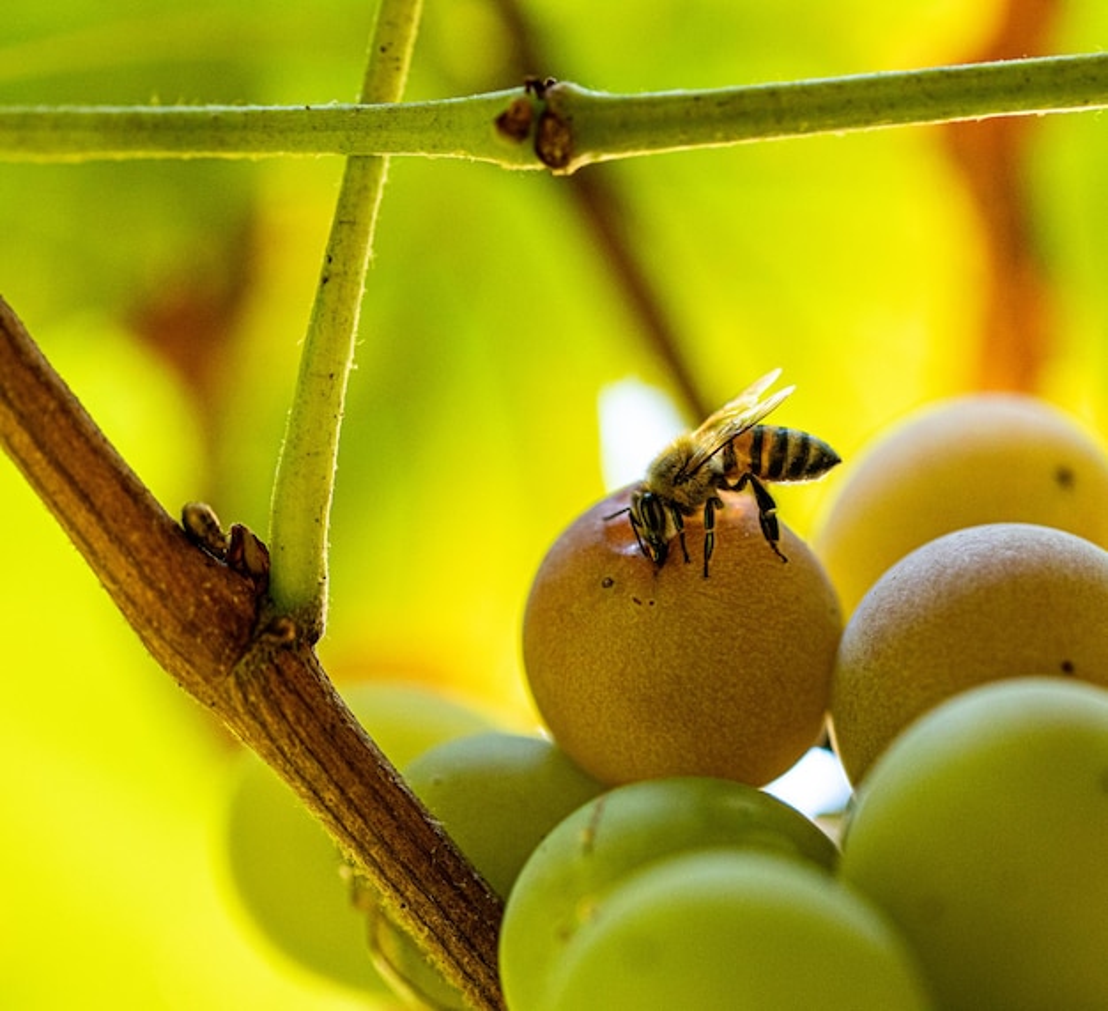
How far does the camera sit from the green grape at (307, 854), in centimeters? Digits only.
14.2
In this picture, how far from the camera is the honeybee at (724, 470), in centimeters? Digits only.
14.8
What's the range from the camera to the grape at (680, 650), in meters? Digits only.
0.129
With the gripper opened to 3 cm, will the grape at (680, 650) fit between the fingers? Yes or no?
Yes.
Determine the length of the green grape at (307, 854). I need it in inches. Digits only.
0.8
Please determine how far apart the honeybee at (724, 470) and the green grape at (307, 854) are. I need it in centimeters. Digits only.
3.9
